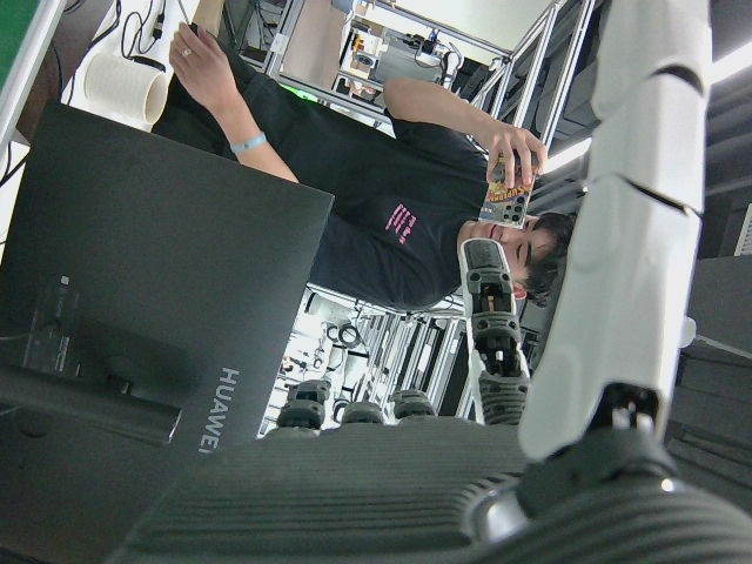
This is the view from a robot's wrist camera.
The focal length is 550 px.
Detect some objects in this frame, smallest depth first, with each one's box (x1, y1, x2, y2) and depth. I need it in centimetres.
- green board: [0, 0, 45, 88], 22.0 cm
- black Huawei monitor: [0, 105, 333, 563], 57.9 cm
- white paper roll: [83, 53, 168, 125], 81.4 cm
- black cable: [121, 0, 166, 59], 92.9 cm

